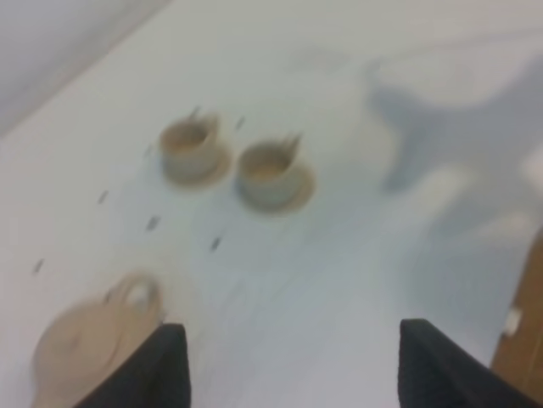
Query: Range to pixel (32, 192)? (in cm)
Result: 51.2 cm
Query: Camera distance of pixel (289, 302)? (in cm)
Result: 39.3 cm
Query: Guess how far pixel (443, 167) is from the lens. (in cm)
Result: 46.1 cm
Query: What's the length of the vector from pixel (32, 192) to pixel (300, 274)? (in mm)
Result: 288 mm
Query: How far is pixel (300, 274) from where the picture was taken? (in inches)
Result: 16.0 in
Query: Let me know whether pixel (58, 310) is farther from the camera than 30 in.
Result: No
